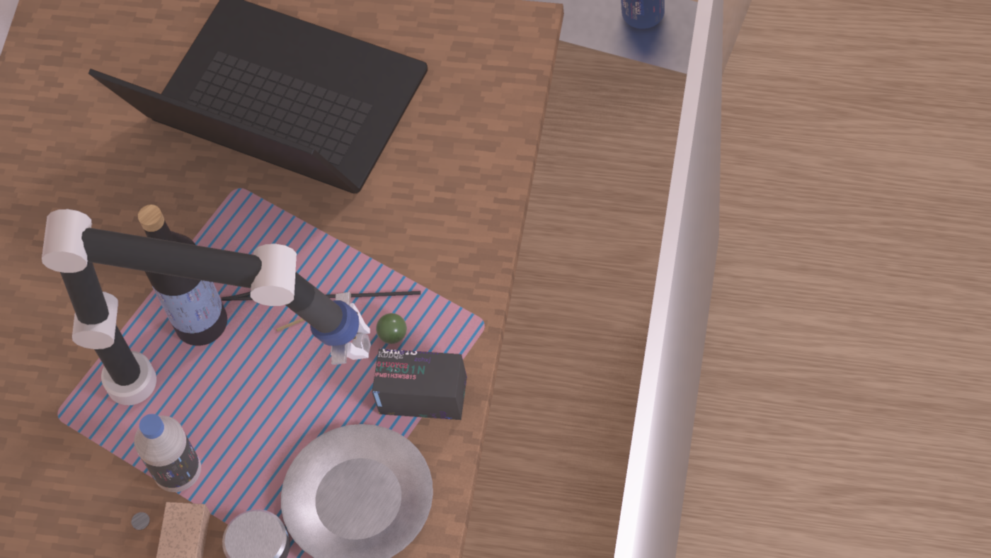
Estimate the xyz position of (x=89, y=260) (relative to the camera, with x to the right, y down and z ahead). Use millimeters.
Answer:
(-492, -22, 2429)

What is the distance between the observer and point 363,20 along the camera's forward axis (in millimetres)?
3045

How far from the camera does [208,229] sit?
2.893 m

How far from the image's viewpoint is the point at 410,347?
2.774 metres

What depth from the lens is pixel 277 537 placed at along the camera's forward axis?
2.621 metres

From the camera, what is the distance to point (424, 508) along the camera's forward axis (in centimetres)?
264.1

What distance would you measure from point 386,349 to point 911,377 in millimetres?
1138

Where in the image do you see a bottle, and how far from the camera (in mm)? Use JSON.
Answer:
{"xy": [184, 296], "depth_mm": 2678}

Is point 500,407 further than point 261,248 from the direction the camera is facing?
Yes

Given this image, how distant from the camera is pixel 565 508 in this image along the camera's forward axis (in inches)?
133.05

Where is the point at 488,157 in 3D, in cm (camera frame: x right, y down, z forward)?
(-1.0, -17.6, 290.9)

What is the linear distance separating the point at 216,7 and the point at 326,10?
17.0 centimetres

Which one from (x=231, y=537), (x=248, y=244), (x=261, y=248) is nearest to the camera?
(x=261, y=248)

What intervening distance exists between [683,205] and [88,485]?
88.8 cm

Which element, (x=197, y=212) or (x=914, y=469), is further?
(x=914, y=469)

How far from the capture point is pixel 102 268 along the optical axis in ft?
9.444

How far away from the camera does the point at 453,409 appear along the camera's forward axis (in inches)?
105.76

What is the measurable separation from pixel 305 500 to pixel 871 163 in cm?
144.0
